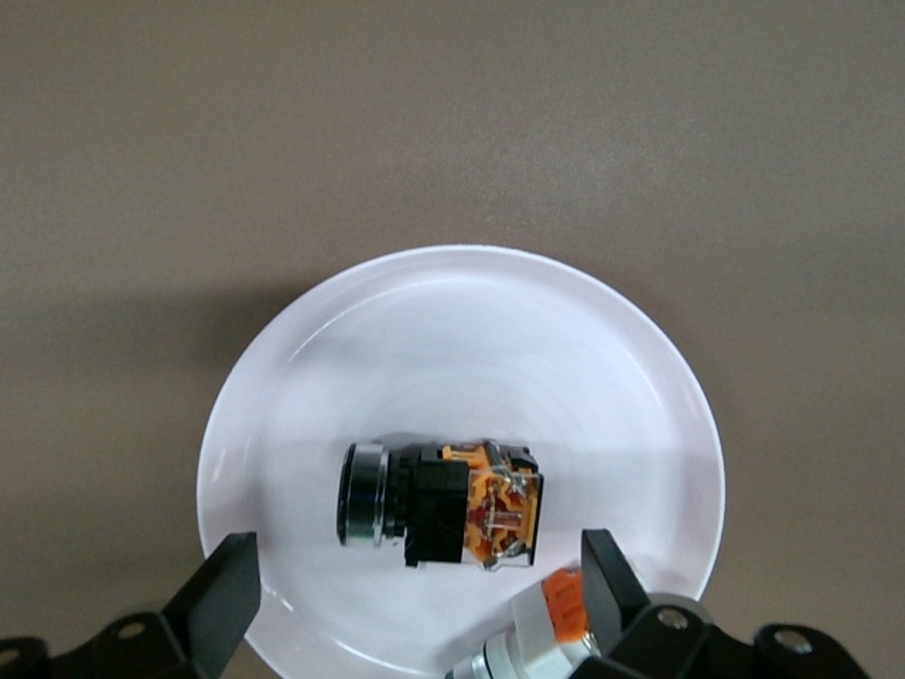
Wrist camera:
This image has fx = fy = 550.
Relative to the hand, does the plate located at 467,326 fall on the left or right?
Right.
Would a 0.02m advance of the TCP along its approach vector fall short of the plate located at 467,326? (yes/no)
yes
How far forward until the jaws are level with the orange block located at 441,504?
Approx. 1.4cm.
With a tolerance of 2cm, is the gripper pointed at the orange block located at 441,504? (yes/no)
yes
